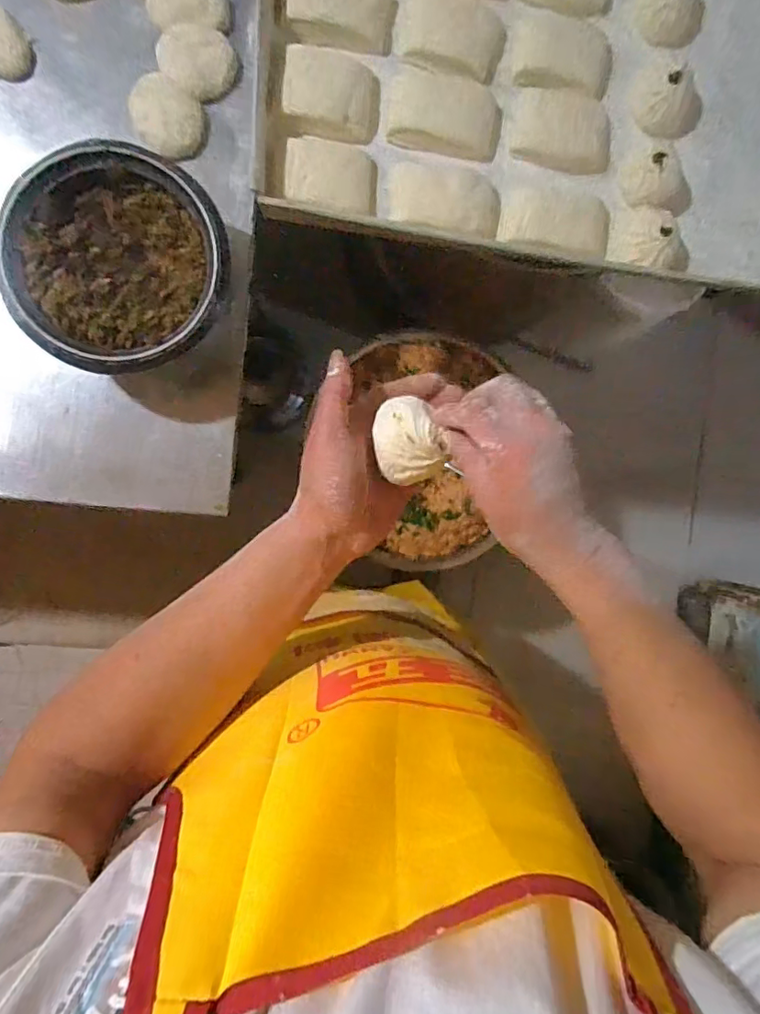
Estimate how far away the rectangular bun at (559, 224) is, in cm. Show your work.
Edge pixels: (500, 212), (608, 232)
Physical size ≈ 11.3 cm
Apparent size = √((608 − 500)² + (232 − 212)²) = 110 px
Focal length ≈ 540 px
Distance from the camera = focal length × physical size / apparent size = 540 × 11.3 / 110 = 55.5 cm
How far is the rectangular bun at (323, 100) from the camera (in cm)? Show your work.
Edge pixels: (331, 49), (331, 139)
Physical size ≈ 8.8 cm
Apparent size = 139 − 49 = 90 px
Distance from the camera = focal length × physical size / apparent size = 540 × 8.8 / 90 = 52.8 cm
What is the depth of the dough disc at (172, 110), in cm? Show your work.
Edge pixels: (164, 75), (164, 157)
Physical size ≈ 8.3 cm
Apparent size = 157 − 75 = 82 px
Distance from the camera = focal length × physical size / apparent size = 540 × 8.3 / 82 = 54.7 cm
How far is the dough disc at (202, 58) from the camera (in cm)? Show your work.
Edge pixels: (156, 63), (239, 63)
Physical size ≈ 8.3 cm
Apparent size = 239 − 156 = 83 px
Distance from the camera = focal length × physical size / apparent size = 540 × 8.3 / 83 = 54.0 cm
